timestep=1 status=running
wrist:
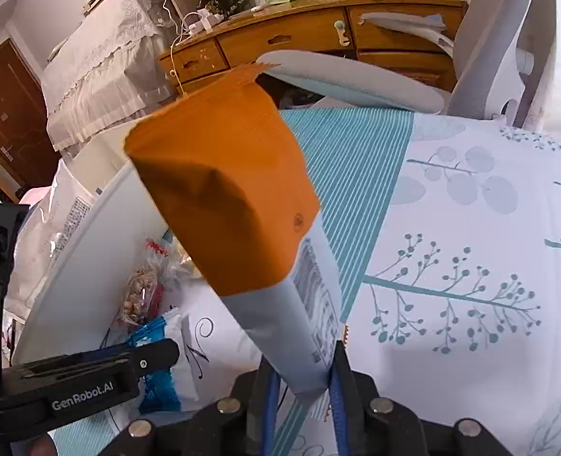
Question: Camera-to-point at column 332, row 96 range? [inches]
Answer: 13.2

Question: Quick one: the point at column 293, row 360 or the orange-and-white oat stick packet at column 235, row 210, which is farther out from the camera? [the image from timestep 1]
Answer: point at column 293, row 360

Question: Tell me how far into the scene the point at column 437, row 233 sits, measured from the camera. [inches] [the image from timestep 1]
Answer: 7.5

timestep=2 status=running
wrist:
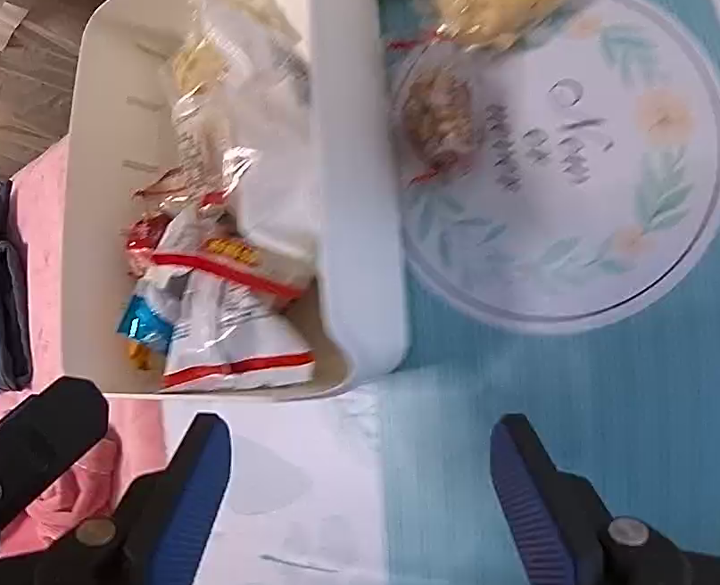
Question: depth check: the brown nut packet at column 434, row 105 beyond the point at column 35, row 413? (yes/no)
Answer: Yes

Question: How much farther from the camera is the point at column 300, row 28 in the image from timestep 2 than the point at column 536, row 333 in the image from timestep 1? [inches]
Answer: 9.6

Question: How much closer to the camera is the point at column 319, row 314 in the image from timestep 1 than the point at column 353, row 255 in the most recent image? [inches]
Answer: 6.3

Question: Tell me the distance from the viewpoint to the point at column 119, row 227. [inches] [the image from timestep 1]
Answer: 9.3

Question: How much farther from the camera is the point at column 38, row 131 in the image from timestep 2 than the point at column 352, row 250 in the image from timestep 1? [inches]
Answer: 52.3

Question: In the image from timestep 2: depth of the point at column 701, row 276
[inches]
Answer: 8.9

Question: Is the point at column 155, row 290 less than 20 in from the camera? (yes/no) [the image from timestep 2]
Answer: Yes

